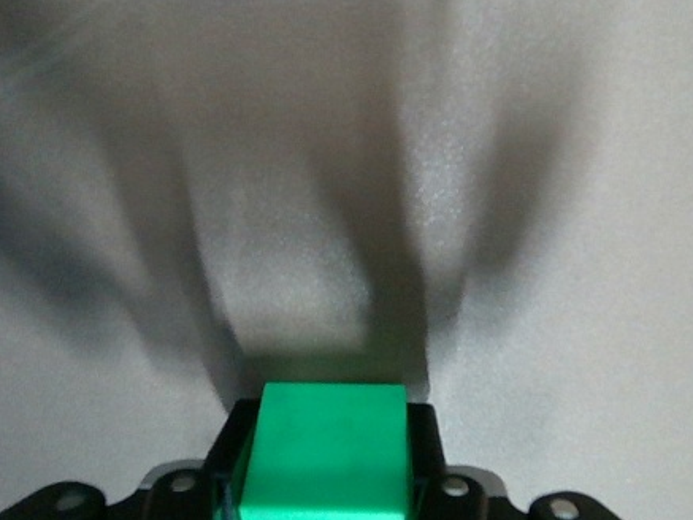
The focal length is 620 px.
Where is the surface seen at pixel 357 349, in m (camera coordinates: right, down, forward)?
(0.003, 0.022, 0.151)

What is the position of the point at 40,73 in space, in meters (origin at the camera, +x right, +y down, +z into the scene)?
(-0.056, -0.034, 0.113)

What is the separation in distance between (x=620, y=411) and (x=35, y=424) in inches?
6.15

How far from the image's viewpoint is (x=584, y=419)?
0.17 m

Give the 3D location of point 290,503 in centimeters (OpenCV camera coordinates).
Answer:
(-1.1, 4.9, 12.6)

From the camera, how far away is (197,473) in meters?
0.12

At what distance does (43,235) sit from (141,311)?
2.7 centimetres

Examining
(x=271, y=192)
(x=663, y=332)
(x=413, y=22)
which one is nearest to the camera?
(x=413, y=22)

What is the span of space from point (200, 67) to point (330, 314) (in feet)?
0.20

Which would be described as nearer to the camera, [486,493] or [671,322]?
[486,493]

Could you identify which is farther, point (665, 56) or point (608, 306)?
point (608, 306)

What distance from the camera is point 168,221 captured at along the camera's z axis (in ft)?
0.43

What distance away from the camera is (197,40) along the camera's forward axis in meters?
0.11

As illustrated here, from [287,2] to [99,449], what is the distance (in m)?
0.13

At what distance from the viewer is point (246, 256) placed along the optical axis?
0.445 ft

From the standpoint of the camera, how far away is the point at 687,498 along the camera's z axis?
0.606 feet

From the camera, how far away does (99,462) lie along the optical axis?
0.18m

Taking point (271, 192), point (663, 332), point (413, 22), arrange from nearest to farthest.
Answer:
point (413, 22) → point (271, 192) → point (663, 332)

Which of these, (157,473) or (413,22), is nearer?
(413,22)

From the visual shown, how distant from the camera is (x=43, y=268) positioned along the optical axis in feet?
0.46

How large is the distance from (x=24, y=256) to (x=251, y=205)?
0.05 meters

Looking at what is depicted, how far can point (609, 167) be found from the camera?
4.76 inches

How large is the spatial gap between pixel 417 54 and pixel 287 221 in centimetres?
4.4
